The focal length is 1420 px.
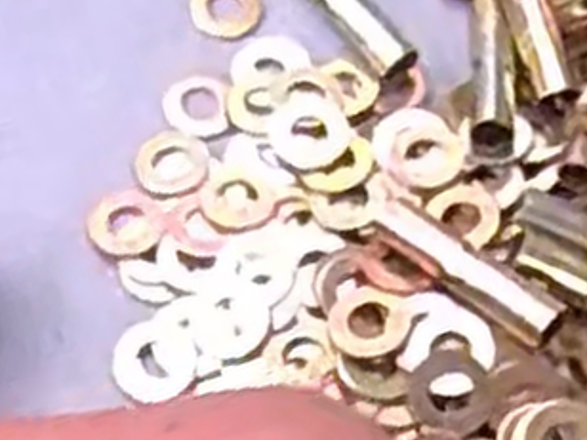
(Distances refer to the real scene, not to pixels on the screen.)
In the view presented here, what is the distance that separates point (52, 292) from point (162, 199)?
0.031m

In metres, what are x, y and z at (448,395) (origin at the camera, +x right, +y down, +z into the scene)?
(0.030, 0.034, 0.272)

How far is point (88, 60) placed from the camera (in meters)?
0.316

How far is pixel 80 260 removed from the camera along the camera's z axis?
29.4cm

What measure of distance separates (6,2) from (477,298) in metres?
0.126

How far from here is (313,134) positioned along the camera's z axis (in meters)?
0.309

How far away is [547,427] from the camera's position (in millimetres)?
268

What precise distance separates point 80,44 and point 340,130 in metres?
0.061

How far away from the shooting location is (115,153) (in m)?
0.306

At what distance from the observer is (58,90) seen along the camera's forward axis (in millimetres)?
311

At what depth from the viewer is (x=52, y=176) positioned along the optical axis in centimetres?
30.2

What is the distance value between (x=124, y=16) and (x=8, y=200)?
5.2 centimetres

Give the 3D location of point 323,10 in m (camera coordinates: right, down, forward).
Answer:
(0.007, -0.048, 0.325)

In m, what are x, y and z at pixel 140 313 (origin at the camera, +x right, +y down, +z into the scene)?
(-0.031, 0.019, 0.287)

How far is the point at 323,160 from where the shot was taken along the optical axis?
0.305m

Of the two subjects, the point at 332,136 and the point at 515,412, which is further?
the point at 332,136

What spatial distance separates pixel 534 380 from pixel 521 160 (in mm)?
53

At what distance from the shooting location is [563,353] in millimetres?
273

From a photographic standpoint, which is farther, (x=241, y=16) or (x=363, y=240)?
(x=241, y=16)

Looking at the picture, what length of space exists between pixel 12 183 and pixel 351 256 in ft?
0.243

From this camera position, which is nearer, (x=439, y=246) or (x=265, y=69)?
(x=439, y=246)
